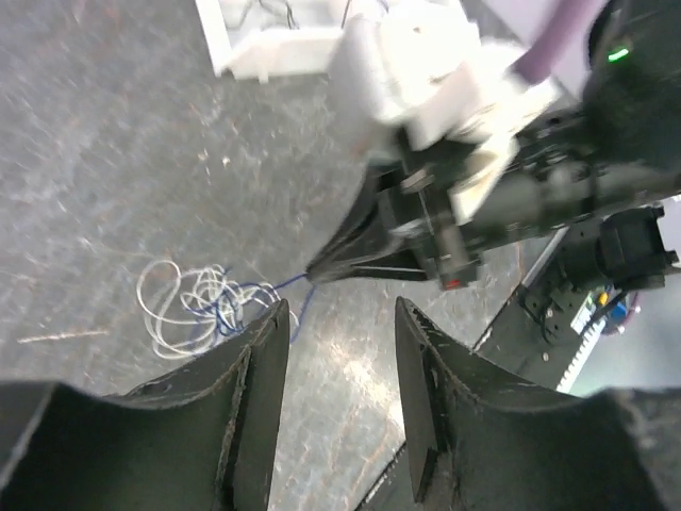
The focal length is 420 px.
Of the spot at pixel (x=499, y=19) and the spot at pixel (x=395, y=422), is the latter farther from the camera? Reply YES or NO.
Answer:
NO
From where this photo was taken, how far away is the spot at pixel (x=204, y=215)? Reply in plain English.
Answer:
Looks like 17.2 inches.
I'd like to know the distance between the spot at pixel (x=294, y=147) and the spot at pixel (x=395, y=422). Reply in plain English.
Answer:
Around 12.9 inches, point to point.
